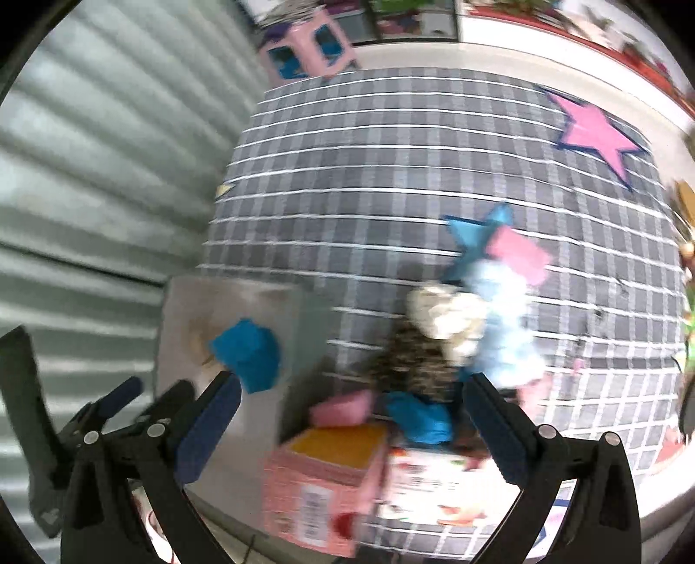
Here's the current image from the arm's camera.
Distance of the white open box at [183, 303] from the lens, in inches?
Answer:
12.3 inches
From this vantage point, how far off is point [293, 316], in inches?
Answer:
8.8 inches
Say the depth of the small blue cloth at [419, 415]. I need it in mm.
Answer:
209 millimetres
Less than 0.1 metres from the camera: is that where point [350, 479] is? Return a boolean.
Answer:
false
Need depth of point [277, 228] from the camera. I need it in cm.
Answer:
35.9 centimetres
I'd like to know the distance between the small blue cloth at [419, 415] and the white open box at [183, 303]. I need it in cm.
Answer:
31.6 centimetres
